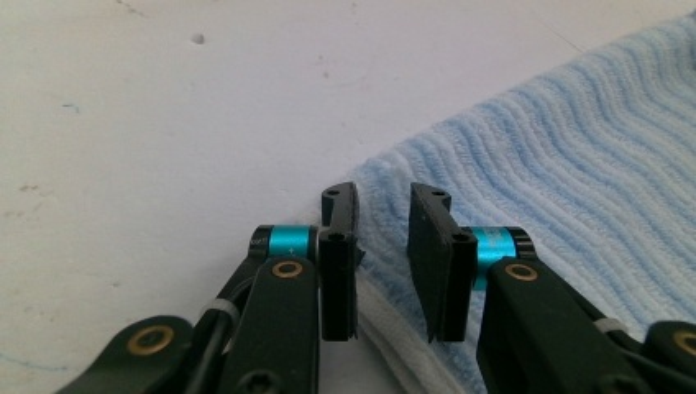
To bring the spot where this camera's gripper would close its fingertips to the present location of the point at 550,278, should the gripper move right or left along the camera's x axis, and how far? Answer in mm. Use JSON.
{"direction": "right", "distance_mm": 29}

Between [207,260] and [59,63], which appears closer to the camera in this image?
[207,260]

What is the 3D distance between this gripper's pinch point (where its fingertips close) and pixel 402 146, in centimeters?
2.9

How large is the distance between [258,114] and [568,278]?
0.392 ft

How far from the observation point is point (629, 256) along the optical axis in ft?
0.36

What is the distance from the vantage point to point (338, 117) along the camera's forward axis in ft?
0.48

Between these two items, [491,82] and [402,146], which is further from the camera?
[491,82]

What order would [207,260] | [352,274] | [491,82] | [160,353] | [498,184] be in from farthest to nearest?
[491,82] > [498,184] > [207,260] > [352,274] > [160,353]

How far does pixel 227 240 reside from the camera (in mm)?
110

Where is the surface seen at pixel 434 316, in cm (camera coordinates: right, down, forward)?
(1.9, 2.7, 8.0)

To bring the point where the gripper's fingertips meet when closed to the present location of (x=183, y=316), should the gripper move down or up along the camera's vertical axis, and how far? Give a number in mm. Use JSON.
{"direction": "down", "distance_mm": 25}

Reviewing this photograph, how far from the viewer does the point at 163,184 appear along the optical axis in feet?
0.38

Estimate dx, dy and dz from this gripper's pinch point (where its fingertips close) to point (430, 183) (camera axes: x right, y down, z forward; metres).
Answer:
(0.018, -0.012, 0.007)

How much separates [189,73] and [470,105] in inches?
4.84

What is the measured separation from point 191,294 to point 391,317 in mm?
56

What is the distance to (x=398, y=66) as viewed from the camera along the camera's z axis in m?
0.17

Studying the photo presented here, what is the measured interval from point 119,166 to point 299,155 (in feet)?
0.20

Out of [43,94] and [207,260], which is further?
[43,94]

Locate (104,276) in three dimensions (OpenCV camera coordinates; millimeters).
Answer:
(-68, 22, 98)

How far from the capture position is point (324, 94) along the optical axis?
5.99 inches

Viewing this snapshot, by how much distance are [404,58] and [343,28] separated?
0.04m

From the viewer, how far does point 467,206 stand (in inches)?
4.59

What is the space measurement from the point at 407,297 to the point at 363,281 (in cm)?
1.2

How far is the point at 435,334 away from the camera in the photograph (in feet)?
0.26

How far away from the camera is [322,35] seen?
0.17 m

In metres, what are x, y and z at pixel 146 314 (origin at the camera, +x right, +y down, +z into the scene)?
(-0.054, 0.031, 0.095)

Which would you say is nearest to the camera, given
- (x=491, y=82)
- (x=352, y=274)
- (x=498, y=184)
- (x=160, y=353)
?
(x=160, y=353)
